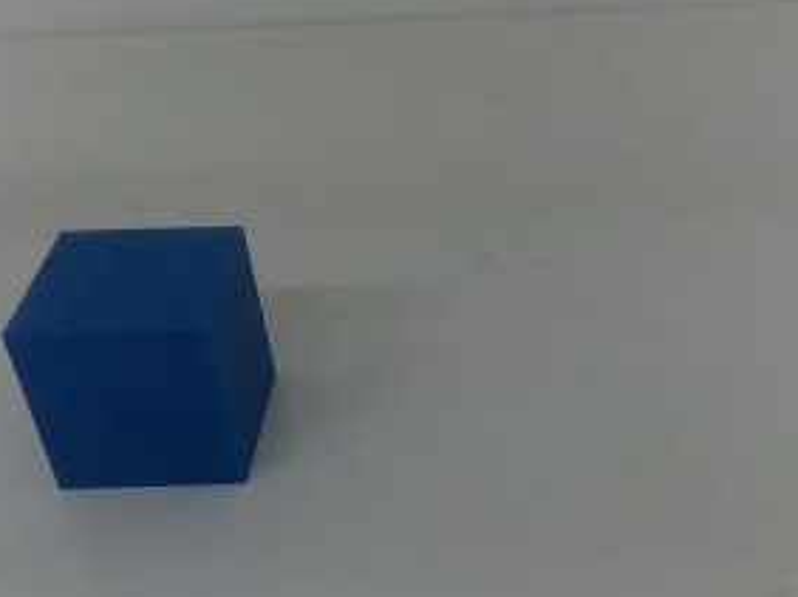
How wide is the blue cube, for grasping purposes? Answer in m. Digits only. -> 0.072
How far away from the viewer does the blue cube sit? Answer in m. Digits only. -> 0.316
